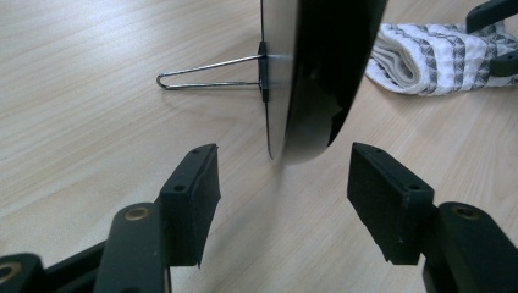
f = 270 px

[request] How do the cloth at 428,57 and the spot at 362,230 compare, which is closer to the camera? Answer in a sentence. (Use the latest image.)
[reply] The spot at 362,230 is closer to the camera.
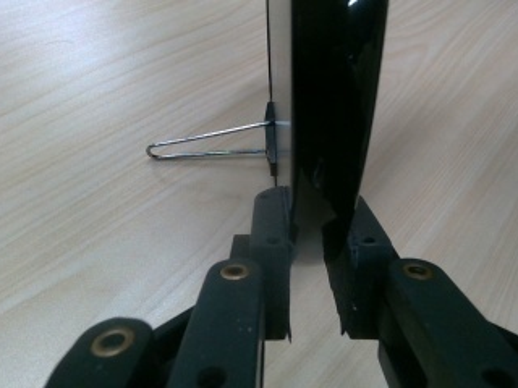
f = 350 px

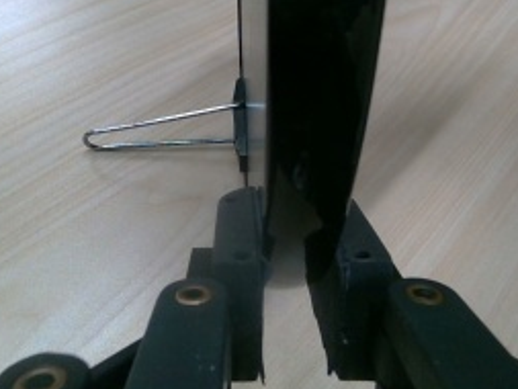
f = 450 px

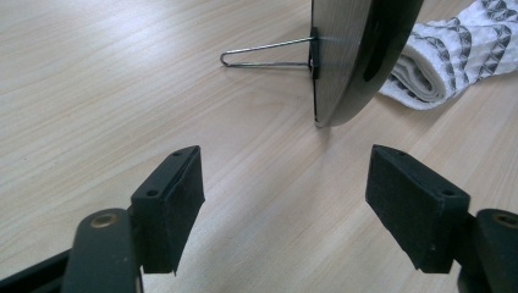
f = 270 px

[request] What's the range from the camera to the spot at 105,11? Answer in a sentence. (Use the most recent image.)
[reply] The spot at 105,11 sits about 9.0 inches away.
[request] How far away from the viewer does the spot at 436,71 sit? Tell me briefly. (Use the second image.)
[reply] Somewhere near 11.7 inches.
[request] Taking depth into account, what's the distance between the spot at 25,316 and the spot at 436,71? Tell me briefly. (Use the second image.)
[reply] Looks like 13.1 inches.
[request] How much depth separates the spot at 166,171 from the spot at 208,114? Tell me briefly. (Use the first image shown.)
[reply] Around 1.0 inches deeper.
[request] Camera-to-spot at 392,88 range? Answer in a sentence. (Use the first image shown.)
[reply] I'd estimate 8.8 inches.
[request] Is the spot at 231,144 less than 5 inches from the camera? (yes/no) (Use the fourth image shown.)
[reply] No.
